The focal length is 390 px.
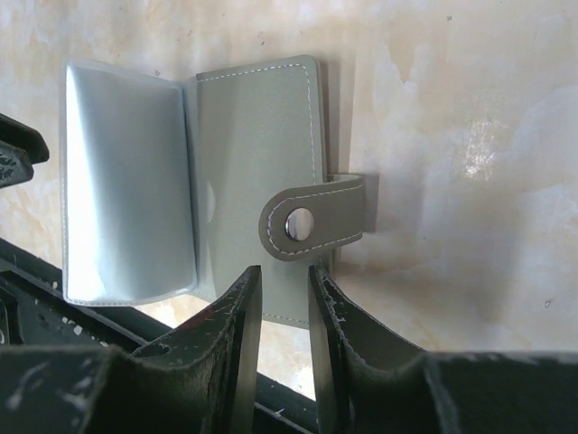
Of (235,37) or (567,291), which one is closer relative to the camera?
(567,291)

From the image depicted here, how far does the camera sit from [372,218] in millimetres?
139

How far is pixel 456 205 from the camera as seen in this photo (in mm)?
122

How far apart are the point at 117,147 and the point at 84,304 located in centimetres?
6.5

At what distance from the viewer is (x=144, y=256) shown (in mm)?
165

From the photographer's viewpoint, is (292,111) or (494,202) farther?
(292,111)

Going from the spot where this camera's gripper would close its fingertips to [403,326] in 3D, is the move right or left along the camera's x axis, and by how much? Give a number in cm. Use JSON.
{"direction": "right", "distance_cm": 4.2}

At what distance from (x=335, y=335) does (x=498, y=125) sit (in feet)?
0.256

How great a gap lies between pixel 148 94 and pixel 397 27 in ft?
0.338

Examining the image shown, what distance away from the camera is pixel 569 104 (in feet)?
0.333

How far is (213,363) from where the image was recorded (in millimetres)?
65

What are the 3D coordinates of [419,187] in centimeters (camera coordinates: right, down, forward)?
(4.3, -1.0, 12.8)

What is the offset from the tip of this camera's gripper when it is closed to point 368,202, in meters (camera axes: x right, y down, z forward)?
(0.029, -0.026, -0.010)

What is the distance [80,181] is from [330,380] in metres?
0.120

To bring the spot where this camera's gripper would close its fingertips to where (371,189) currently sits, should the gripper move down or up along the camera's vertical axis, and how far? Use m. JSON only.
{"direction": "up", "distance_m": 0.031}

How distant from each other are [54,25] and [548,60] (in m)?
0.266

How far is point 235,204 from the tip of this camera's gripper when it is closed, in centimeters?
4.0

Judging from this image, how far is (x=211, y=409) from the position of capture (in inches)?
2.44

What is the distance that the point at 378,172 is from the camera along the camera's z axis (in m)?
0.135

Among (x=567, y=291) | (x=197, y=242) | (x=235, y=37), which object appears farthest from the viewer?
(x=197, y=242)

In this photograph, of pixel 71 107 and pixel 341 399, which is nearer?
pixel 341 399

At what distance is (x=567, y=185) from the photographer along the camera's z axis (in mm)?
104

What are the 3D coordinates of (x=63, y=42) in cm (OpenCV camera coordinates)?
(-13.7, -10.6, 23.8)

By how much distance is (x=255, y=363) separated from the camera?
0.420 ft

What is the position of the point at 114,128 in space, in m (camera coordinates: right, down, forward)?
(-0.068, -0.034, 0.154)

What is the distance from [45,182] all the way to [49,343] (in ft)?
0.431

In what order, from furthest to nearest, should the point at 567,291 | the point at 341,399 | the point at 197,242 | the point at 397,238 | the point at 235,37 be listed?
the point at 197,242, the point at 235,37, the point at 397,238, the point at 567,291, the point at 341,399
